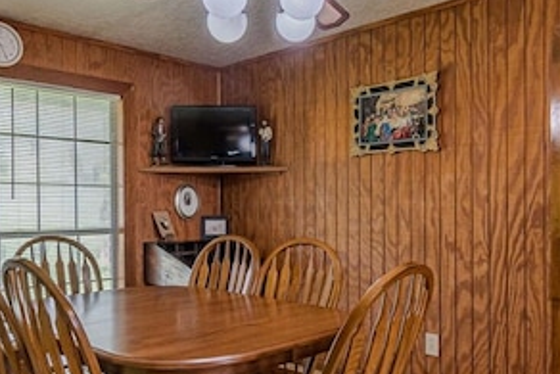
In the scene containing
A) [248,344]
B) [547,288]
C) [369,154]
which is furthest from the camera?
[369,154]

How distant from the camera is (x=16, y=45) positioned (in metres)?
3.54

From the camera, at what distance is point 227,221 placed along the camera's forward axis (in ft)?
15.1

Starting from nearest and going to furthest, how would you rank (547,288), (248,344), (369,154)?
(248,344)
(547,288)
(369,154)

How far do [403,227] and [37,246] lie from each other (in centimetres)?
239

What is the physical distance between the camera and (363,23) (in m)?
3.60

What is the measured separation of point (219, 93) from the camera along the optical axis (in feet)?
15.4

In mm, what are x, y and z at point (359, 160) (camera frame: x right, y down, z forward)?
(533, -172, 3703)

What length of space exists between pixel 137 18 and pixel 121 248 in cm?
165

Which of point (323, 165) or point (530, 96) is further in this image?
point (323, 165)

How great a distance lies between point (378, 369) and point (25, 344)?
1056 millimetres

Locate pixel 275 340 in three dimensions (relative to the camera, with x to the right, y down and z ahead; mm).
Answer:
(-14, 487, 1735)

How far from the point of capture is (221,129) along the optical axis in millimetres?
4185

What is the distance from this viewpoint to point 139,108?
4.19 metres

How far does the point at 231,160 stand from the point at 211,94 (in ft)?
2.48

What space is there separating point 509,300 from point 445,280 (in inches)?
15.3

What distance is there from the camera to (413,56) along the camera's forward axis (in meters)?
3.43

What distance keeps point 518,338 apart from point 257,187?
2.24 meters

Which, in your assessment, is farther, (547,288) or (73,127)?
(73,127)

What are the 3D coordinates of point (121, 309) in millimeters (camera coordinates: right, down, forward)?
(-658, 516, 2305)

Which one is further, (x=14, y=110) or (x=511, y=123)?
(x=14, y=110)

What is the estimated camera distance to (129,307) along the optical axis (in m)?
2.34

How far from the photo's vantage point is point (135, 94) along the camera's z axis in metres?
4.17
